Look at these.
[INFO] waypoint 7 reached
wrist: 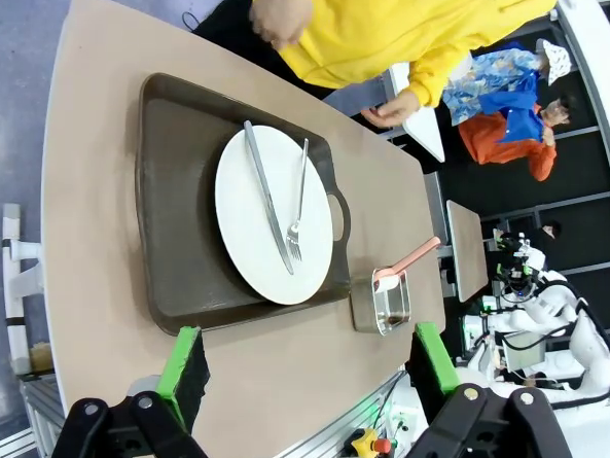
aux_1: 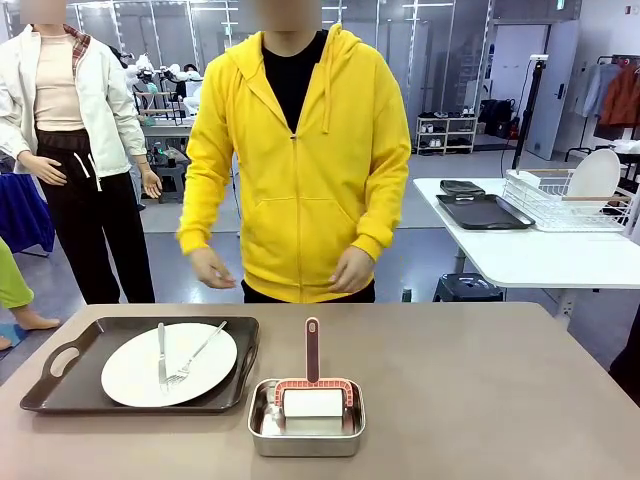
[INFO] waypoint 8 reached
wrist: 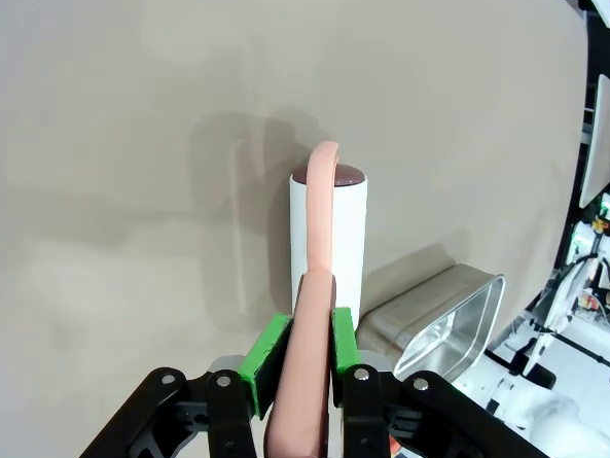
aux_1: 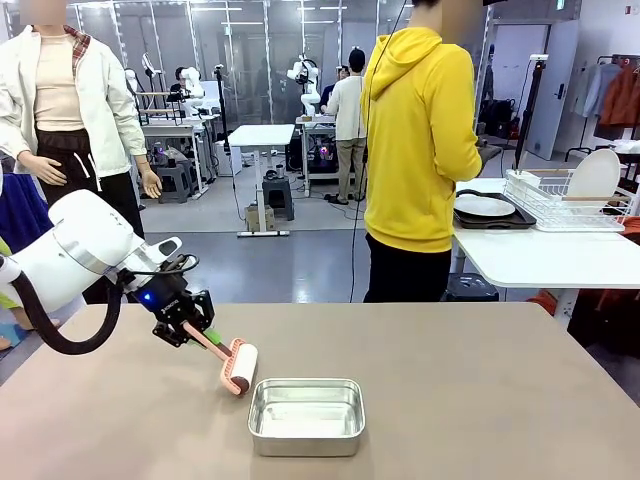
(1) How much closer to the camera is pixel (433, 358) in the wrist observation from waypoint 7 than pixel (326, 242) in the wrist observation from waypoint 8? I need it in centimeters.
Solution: 4.8 cm
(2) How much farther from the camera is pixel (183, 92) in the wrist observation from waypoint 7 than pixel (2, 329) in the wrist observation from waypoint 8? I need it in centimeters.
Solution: 26.9 cm
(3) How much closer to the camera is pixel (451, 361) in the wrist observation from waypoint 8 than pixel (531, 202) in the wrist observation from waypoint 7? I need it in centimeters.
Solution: 338.1 cm
